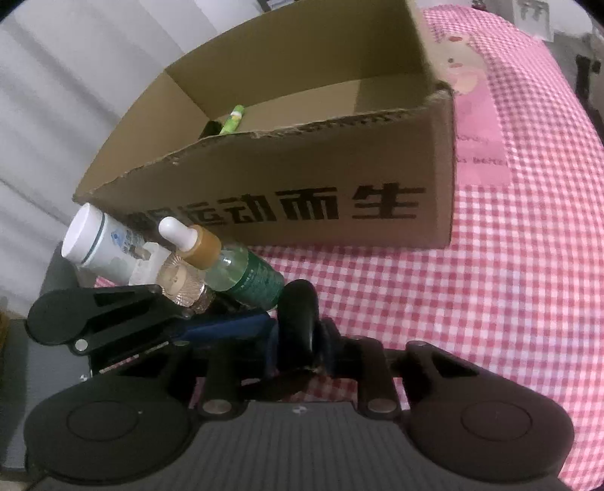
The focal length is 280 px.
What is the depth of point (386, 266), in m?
0.146
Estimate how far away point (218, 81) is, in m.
0.276
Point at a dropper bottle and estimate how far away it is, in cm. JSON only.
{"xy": [233, 270], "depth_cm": 12.9}
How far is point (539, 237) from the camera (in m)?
0.111
